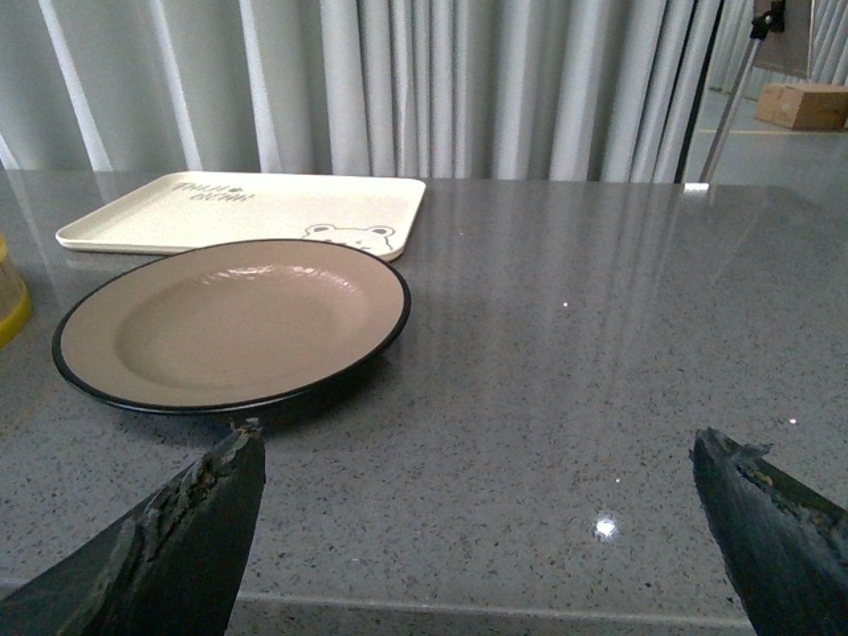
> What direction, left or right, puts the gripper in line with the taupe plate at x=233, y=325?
My answer: left.
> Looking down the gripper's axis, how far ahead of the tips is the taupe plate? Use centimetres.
Estimated 26.1 cm.
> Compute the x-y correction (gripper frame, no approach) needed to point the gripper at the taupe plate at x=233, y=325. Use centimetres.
The gripper should go 15.0 cm left and 12.6 cm down.
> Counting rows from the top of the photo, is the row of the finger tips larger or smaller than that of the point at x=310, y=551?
The row number is smaller for the finger tips.
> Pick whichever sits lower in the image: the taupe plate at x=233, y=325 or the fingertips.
The fingertips are lower in the image.
